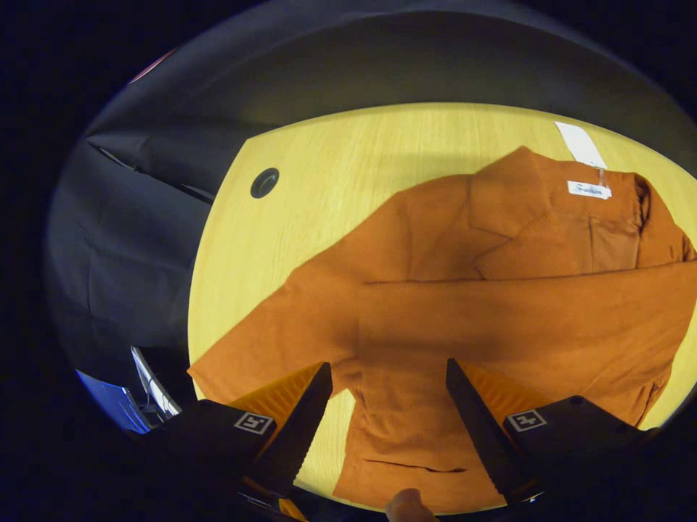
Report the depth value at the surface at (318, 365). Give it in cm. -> The depth is 13.8 cm.
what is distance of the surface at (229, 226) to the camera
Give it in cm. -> I'd say 32.4 cm.
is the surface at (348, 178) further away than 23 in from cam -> No
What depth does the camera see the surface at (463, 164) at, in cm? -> That's 20.0 cm.
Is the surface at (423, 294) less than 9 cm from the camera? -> No
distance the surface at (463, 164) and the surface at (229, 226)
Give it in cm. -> roughly 32.7 cm
